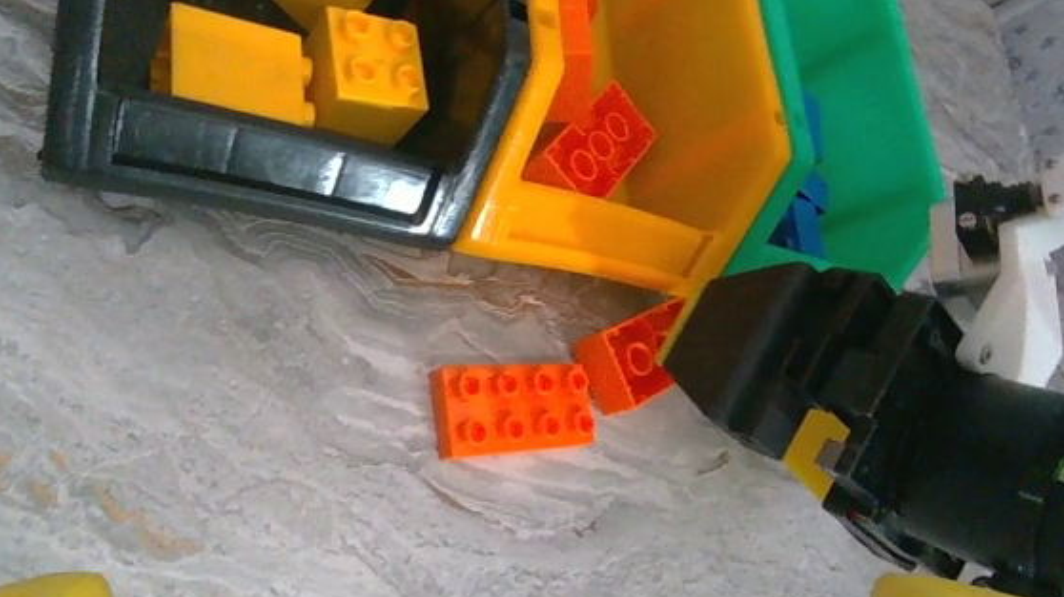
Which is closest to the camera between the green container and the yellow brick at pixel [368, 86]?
Should be the yellow brick.
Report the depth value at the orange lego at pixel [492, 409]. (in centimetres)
Roughly 26 centimeters from the viewpoint.
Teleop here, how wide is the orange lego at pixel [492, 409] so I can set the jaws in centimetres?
Just about 3 centimeters.
